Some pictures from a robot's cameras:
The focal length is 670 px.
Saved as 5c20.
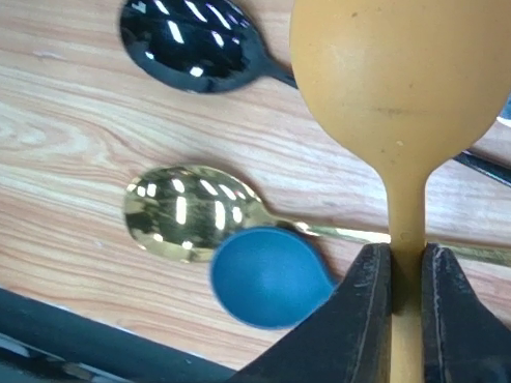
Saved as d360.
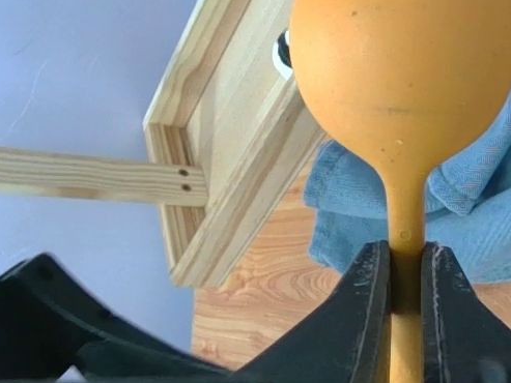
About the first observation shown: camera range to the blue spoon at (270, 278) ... 25.7 centimeters
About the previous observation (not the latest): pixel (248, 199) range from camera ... 26.3 centimeters
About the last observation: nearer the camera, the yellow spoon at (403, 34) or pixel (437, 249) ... the yellow spoon at (403, 34)
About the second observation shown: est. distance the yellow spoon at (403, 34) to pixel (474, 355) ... 5.6 centimeters
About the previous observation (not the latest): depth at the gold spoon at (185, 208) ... 26.6 centimeters
